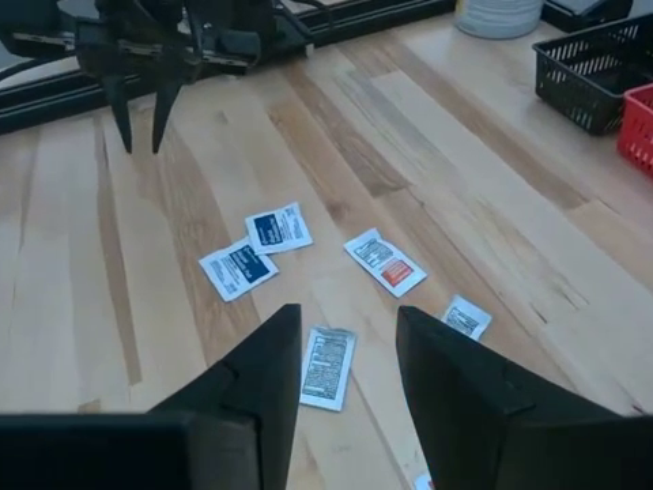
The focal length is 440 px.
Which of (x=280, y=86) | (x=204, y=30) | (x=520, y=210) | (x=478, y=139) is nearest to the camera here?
(x=204, y=30)

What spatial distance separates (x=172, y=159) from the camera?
45.1 cm

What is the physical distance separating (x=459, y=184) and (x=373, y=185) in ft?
0.252

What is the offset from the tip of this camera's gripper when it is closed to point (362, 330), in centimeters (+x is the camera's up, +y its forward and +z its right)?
(-4.1, 20.3, 1.9)

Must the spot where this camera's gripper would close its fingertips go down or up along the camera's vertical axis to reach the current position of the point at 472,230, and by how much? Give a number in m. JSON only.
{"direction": "up", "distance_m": 0.030}

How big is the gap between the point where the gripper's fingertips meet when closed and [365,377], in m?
0.194

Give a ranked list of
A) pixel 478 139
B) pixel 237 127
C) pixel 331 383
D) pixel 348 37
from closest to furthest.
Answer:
pixel 331 383 → pixel 478 139 → pixel 237 127 → pixel 348 37

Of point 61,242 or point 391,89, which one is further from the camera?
point 391,89

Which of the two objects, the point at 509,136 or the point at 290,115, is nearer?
the point at 509,136

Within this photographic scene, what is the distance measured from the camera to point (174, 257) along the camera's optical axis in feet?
1.198

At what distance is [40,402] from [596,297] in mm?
393

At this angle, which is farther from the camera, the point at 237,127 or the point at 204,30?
the point at 237,127

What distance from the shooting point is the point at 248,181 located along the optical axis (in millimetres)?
422

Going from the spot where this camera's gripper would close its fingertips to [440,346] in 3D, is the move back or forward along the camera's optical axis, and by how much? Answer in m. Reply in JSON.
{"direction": "back", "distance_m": 0.027}

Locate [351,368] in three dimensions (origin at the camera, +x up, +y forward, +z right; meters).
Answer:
(-0.082, 0.295, 0.017)

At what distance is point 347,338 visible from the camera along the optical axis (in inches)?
12.17

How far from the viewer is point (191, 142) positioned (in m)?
0.468

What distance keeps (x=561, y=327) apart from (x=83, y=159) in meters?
0.470

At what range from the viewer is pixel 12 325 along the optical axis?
0.329 metres

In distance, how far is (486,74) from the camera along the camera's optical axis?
52.1 centimetres

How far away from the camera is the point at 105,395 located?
290mm

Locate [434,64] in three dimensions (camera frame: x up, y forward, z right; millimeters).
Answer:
(219, 542, 131)

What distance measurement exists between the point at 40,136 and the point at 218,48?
0.289 meters

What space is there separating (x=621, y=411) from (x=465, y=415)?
26.1 cm

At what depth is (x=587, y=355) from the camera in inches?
11.52

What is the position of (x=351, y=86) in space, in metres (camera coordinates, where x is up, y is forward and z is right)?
(0.187, 0.522, 0.029)

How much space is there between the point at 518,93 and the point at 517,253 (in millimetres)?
233
